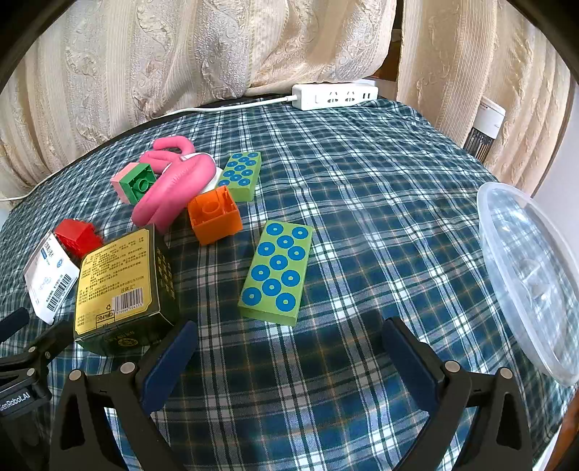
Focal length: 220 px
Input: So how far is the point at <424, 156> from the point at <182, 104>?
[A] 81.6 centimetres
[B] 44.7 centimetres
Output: B
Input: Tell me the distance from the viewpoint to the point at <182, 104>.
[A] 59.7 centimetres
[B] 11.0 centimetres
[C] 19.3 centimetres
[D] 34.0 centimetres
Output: D
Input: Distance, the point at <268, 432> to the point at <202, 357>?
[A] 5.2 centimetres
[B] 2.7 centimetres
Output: A
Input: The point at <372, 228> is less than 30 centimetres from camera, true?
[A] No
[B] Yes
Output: B
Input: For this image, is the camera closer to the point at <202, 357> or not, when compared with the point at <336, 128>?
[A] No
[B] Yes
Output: B
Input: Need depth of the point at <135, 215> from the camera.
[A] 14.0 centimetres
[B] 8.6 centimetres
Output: A
